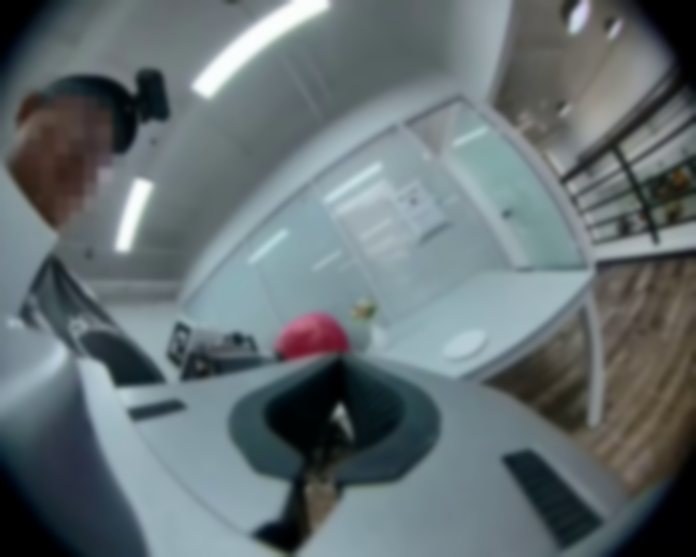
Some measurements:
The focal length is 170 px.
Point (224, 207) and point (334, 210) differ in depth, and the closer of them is point (334, 210).
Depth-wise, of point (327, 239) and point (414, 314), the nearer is point (414, 314).
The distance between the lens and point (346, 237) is 1.6 m.
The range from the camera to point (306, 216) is 1.8 m.
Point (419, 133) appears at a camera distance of 1.4 m.
